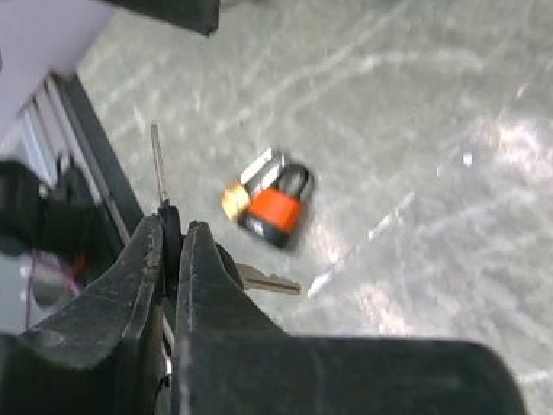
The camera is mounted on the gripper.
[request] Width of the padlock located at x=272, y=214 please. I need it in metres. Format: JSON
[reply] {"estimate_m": 0.037}
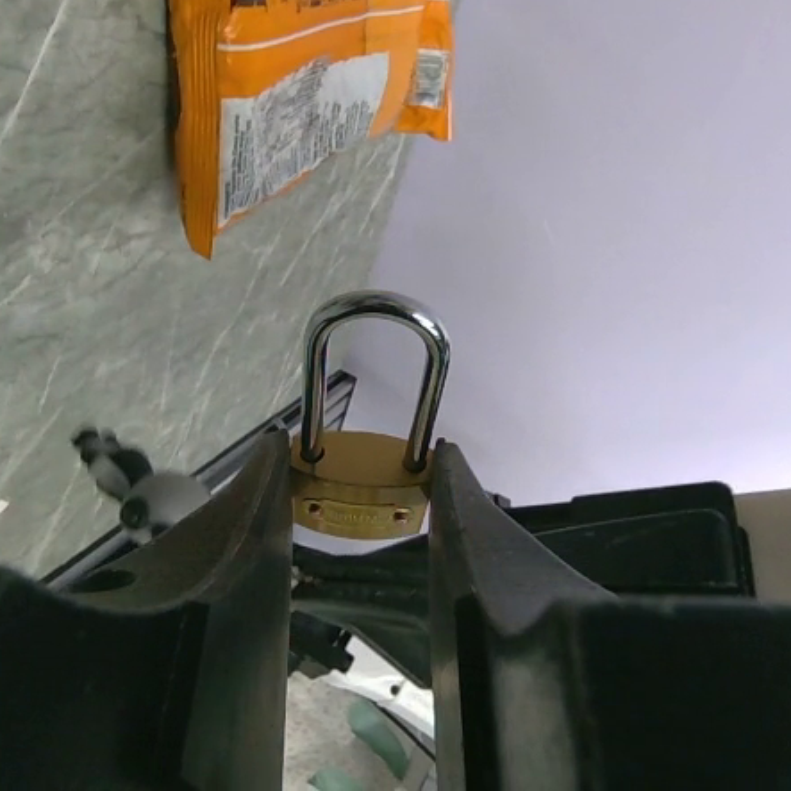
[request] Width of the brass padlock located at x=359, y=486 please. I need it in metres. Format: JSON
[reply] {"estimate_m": 0.024}
